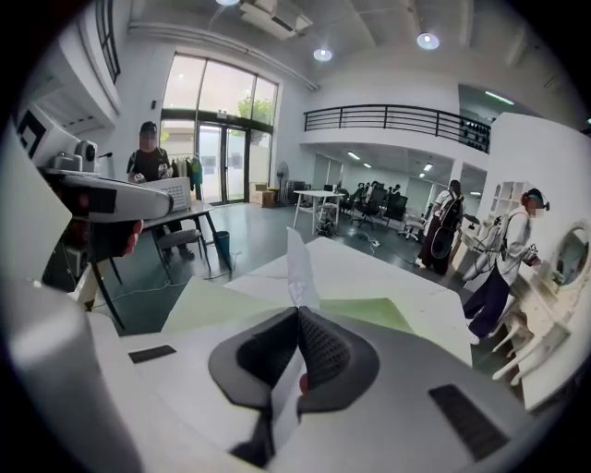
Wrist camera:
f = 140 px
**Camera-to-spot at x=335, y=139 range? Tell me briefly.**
Around 5.03m.

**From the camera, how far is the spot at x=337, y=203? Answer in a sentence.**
That's 3.69m.

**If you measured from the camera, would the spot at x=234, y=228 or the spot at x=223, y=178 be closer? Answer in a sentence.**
The spot at x=234, y=228 is nearer the lens.

